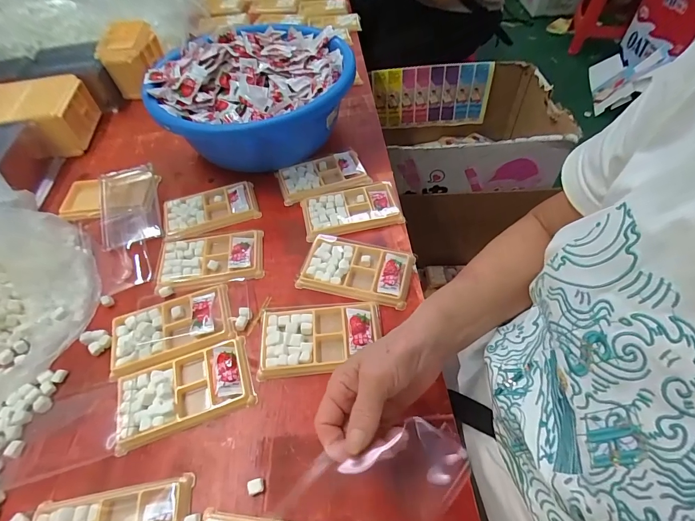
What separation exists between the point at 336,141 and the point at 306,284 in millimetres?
279

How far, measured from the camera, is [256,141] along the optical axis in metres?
0.49

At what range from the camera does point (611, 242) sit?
207mm

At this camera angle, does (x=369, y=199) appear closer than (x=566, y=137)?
Yes

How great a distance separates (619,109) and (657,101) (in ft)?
6.25

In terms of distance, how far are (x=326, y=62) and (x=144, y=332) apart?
0.48m

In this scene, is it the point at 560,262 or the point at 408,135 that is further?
the point at 408,135

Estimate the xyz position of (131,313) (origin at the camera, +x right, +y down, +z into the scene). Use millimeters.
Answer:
(-259, 63, 425)

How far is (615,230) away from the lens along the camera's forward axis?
0.675 feet

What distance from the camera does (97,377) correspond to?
0.39 m

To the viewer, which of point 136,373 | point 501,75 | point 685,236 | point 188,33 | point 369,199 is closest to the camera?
point 685,236

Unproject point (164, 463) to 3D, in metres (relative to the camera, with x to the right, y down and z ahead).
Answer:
(-0.176, 0.196, 0.341)

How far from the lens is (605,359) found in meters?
0.20

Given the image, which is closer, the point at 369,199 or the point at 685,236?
the point at 685,236

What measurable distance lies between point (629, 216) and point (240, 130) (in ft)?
1.40

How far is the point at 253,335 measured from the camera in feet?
1.36

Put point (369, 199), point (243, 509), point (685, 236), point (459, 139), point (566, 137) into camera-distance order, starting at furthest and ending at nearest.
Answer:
1. point (459, 139)
2. point (566, 137)
3. point (369, 199)
4. point (243, 509)
5. point (685, 236)

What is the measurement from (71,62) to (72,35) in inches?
5.35

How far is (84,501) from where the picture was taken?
0.32 meters

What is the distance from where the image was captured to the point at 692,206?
0.580 ft

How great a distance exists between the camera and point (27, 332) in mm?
413

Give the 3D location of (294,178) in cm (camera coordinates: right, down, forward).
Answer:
(-8.3, -13.0, 55.8)

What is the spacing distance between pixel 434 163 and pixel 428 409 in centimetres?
59.6
